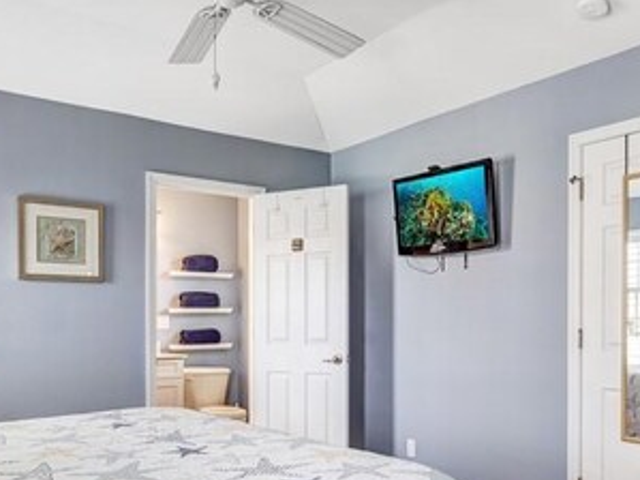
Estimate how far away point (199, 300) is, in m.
5.922
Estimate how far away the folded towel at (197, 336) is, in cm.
591.4
